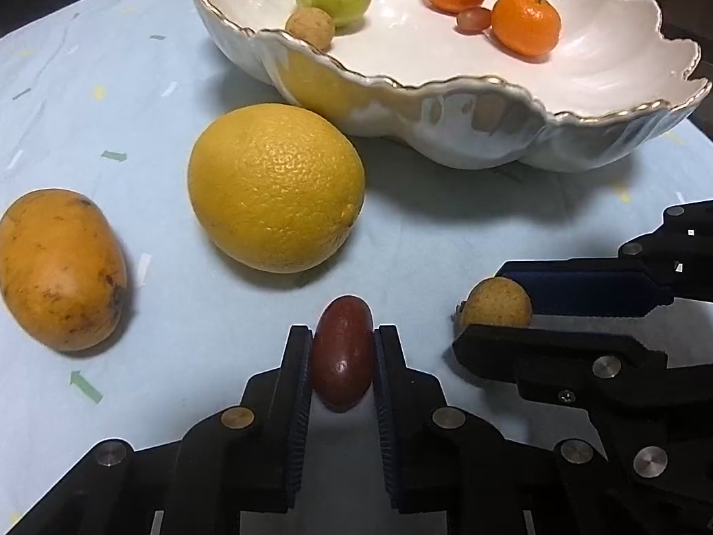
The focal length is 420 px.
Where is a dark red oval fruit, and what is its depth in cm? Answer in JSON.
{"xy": [342, 356], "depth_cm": 10.9}
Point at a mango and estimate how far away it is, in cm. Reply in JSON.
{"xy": [60, 270], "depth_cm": 10.7}
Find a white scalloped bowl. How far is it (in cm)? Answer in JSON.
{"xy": [451, 129], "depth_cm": 12.4}
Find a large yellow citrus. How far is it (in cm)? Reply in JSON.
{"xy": [276, 187], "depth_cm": 11.6}
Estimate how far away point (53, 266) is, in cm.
10.6
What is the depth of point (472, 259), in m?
0.15
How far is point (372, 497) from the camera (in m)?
0.10
